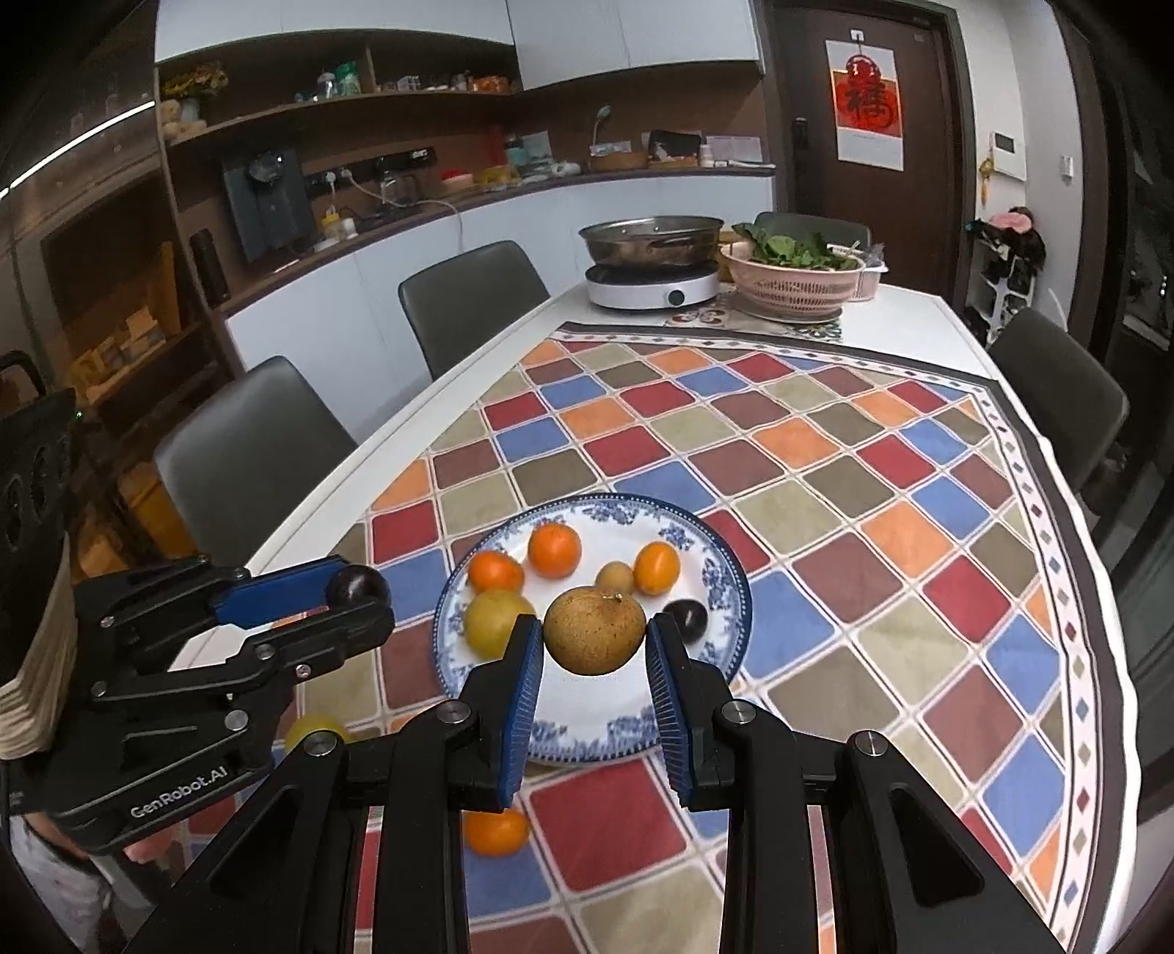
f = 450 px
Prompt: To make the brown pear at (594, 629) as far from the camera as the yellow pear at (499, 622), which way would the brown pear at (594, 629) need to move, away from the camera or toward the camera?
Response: away from the camera

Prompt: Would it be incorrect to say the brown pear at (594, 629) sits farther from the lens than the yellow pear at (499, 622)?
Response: yes

